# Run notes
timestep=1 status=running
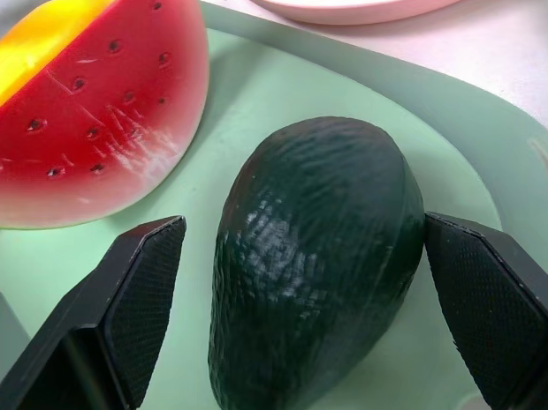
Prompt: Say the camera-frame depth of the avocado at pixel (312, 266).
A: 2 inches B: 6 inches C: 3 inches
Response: C

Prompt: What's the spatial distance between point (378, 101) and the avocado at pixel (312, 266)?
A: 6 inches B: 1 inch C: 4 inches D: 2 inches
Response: C

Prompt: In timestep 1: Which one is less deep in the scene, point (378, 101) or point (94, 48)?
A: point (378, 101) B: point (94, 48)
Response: B

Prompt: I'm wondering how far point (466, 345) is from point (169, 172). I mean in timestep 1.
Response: 5 inches

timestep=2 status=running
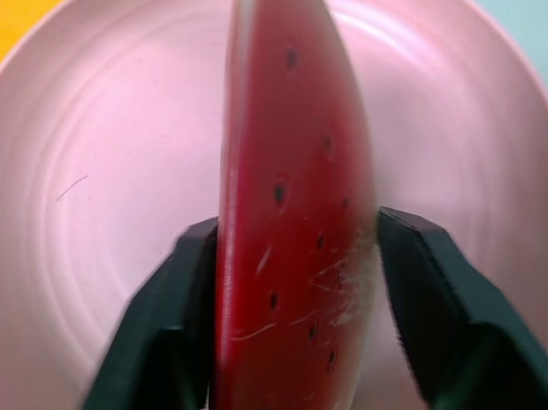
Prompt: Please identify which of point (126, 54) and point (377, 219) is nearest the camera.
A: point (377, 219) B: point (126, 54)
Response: A

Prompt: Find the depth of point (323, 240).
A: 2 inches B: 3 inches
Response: B

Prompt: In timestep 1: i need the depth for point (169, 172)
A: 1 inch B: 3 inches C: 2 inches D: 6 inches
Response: D

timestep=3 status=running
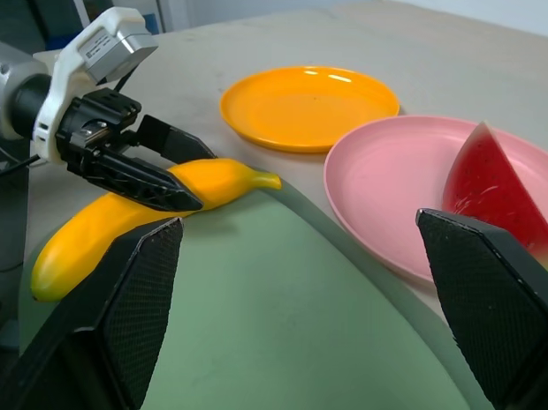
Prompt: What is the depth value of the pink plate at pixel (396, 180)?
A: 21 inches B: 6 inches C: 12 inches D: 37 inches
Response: C

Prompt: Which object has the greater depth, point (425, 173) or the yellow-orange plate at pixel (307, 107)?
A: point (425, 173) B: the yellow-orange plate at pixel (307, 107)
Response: B

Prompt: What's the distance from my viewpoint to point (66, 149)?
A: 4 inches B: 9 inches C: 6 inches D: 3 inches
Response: B

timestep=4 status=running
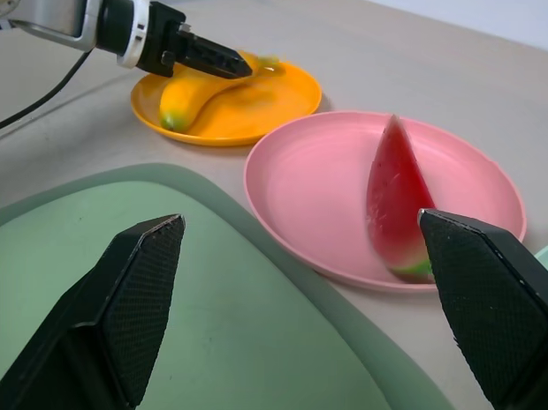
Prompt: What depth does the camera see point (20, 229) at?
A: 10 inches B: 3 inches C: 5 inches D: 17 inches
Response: A

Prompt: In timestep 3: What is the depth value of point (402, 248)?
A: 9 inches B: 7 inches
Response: A

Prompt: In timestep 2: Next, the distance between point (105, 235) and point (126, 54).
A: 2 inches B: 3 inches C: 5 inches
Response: B

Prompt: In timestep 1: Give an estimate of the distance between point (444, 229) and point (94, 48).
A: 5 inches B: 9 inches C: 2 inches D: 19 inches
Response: A

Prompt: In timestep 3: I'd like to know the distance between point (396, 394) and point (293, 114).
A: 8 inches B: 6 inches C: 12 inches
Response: C

